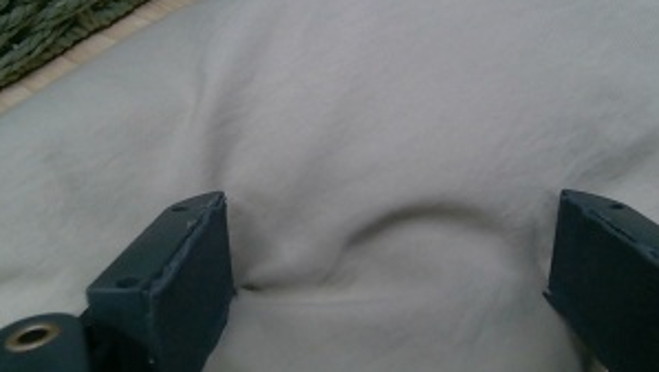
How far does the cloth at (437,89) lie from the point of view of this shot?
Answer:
11.2 cm
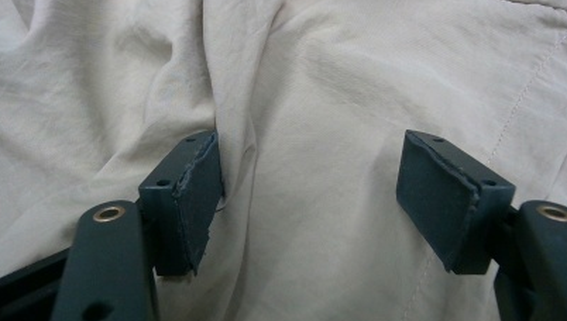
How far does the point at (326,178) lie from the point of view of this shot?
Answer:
10.7 cm
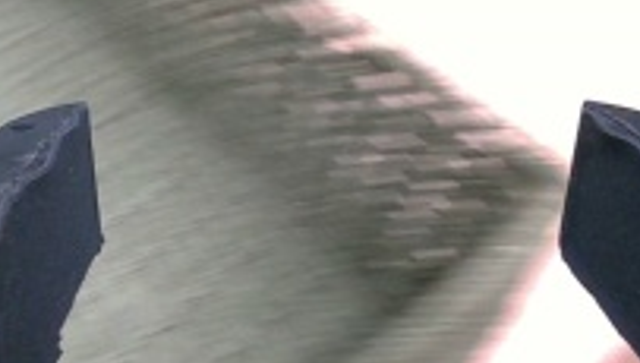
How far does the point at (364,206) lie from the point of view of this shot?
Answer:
28.5 cm
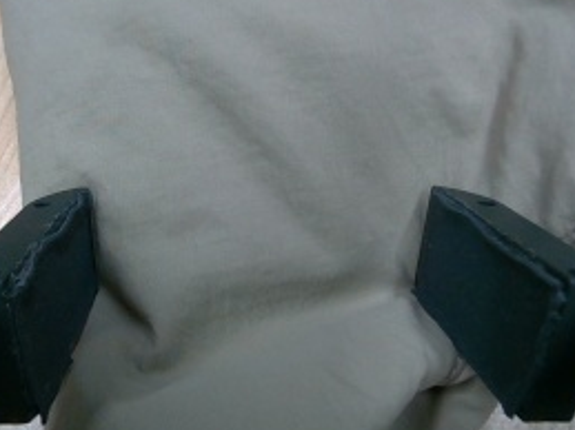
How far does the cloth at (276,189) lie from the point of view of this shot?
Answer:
11.1 cm
